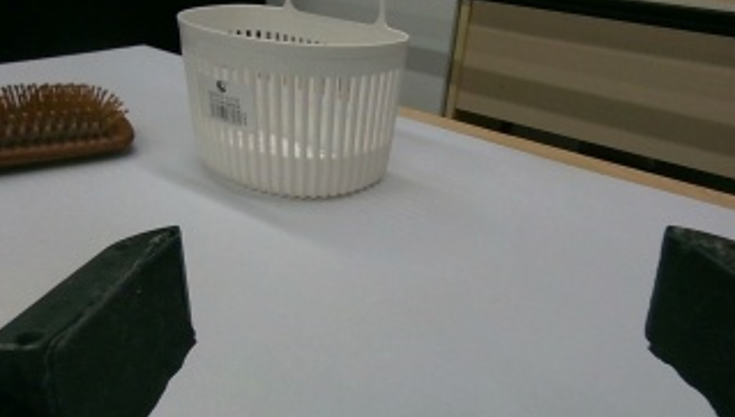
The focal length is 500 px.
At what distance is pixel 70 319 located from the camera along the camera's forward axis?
60mm

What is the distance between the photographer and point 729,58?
1.15 meters

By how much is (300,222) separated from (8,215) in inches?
6.56

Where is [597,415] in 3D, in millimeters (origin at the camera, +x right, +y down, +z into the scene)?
(90, 81, 193)

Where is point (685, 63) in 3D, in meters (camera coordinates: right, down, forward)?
(0.773, -0.353, 1.204)

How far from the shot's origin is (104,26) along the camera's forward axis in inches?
57.95

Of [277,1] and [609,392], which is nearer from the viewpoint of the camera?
[609,392]

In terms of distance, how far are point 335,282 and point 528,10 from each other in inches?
51.61

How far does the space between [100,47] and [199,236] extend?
1471 millimetres

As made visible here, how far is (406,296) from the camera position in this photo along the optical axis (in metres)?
0.25

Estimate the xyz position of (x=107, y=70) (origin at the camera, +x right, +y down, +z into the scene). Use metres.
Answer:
(-0.296, -0.158, 0.572)

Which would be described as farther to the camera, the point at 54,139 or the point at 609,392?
the point at 54,139

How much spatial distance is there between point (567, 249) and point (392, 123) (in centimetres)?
14.1

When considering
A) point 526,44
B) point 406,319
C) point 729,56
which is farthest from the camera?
point 526,44

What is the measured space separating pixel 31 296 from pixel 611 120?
4.655 ft

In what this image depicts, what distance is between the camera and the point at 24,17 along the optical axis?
4.282ft

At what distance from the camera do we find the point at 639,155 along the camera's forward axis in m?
1.36

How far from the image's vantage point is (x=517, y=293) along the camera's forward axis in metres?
0.26

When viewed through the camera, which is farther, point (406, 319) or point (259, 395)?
point (406, 319)

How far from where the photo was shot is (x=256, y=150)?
1.041ft

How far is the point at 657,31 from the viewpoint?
47.54 inches

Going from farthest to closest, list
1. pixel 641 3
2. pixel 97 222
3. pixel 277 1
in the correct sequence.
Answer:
pixel 277 1 → pixel 641 3 → pixel 97 222
